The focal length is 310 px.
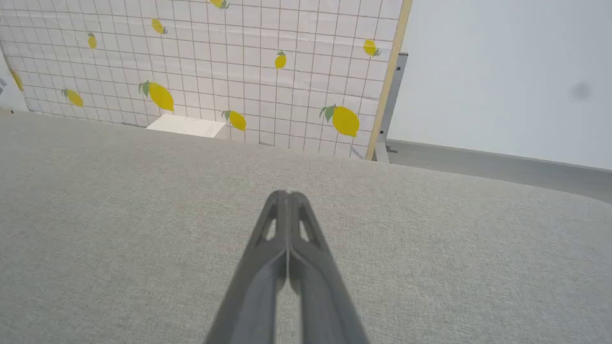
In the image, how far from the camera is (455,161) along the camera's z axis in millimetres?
1030

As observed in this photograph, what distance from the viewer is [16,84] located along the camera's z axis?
36.85 inches

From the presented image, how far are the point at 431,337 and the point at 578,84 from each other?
986mm

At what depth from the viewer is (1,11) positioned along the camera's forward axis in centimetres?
80.3

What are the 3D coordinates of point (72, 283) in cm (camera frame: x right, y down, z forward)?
(-17.7, 8.6, 21.9)

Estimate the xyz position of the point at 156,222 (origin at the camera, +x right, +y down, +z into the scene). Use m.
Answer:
(-0.138, 0.047, 0.278)

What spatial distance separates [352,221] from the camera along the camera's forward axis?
0.311m

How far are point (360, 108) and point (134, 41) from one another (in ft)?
2.109

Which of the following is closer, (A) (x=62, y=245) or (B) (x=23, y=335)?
(B) (x=23, y=335)

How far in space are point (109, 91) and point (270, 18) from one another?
1.839 feet

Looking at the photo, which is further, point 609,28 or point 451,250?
point 609,28

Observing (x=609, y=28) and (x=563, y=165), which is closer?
(x=609, y=28)

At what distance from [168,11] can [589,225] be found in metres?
0.902

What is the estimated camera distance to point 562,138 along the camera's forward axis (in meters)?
0.973

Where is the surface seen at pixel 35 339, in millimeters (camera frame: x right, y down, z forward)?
(-178, 111, 185)

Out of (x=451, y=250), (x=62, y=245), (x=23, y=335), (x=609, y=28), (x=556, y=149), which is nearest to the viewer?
(x=23, y=335)

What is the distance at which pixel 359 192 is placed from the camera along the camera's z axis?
35.2 cm

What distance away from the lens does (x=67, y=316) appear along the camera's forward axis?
19.9cm

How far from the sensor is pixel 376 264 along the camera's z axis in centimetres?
27.3

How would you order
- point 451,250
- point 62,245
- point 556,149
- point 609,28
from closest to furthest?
point 62,245, point 451,250, point 609,28, point 556,149

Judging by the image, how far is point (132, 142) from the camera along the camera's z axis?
39.3 cm

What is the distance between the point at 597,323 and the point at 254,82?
775mm

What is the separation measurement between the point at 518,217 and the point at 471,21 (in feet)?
2.219
